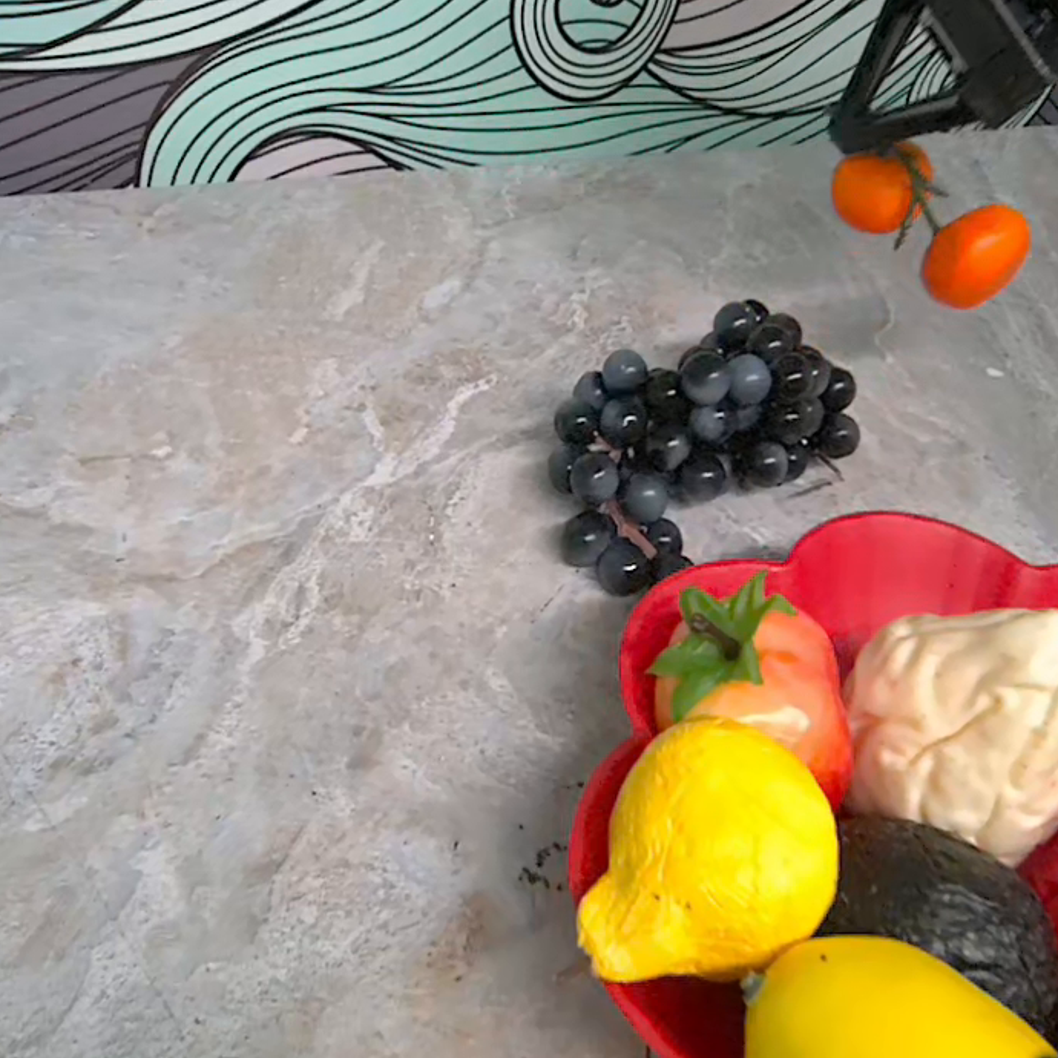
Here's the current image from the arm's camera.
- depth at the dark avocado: 9.9 inches.
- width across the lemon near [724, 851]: 2.0 inches.
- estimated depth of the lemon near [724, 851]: 8.8 inches.
